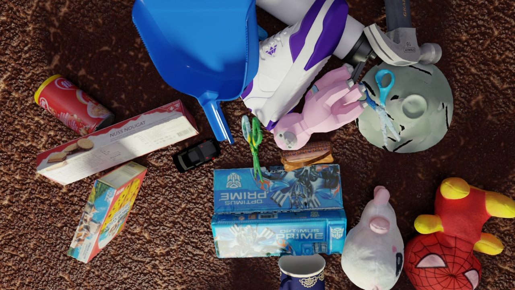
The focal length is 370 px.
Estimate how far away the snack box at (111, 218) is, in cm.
65.7
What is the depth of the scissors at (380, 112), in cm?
61.4
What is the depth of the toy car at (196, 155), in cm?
68.3
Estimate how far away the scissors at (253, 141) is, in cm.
66.0
